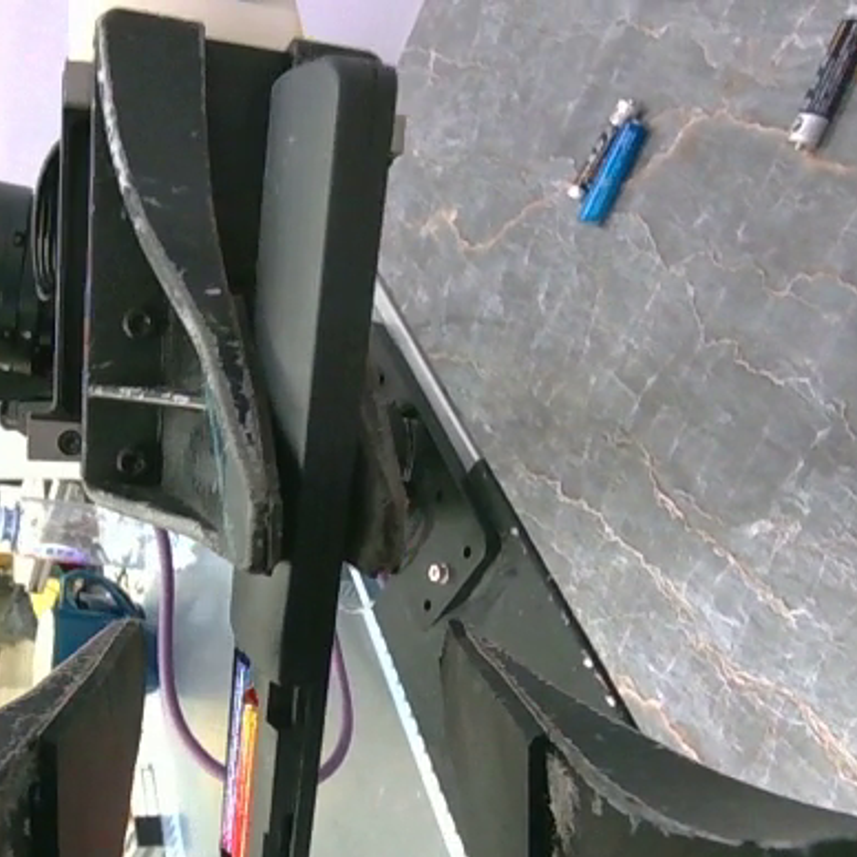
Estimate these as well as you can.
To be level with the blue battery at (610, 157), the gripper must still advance 268 millimetres.
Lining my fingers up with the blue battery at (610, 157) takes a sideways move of 135 millimetres right.
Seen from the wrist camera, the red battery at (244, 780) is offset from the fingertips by 9 millimetres left.
